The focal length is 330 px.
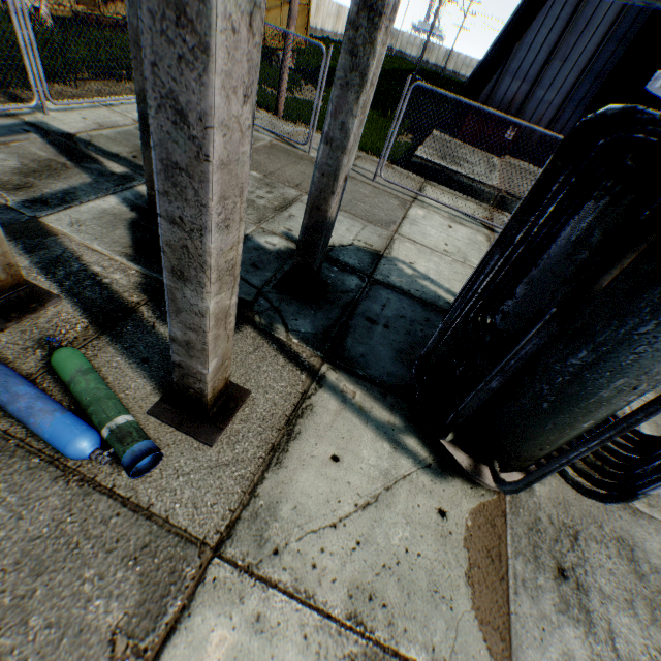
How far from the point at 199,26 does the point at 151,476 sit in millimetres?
2623

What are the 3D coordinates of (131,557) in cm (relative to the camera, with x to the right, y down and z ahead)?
(-125, 143, 208)

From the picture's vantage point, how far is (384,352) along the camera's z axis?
403 centimetres

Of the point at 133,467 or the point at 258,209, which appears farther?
the point at 258,209

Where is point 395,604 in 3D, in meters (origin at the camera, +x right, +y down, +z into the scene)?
(0.44, 1.89, 2.27)

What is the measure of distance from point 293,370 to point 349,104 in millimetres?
2542

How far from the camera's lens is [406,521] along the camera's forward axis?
2689 mm

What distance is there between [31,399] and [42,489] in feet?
2.07

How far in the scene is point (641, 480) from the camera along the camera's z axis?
2.56 metres

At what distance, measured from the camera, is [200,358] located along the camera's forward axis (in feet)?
7.39

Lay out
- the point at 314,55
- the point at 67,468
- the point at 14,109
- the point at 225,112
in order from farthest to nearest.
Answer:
the point at 314,55 > the point at 14,109 > the point at 67,468 > the point at 225,112

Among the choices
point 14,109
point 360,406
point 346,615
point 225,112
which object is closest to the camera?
point 225,112

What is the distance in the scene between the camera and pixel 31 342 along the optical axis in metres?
2.91

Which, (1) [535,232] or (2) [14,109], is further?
(2) [14,109]

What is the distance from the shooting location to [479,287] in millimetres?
2527

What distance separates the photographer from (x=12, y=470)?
2.23 m

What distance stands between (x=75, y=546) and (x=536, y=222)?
176 inches

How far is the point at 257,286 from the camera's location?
168 inches

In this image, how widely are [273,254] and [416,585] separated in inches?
163

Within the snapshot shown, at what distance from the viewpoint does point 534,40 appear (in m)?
11.7

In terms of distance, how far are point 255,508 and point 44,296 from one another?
289cm

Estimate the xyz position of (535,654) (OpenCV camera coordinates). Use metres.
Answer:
(1.42, 2.24, 2.29)

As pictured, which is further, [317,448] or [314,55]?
[314,55]
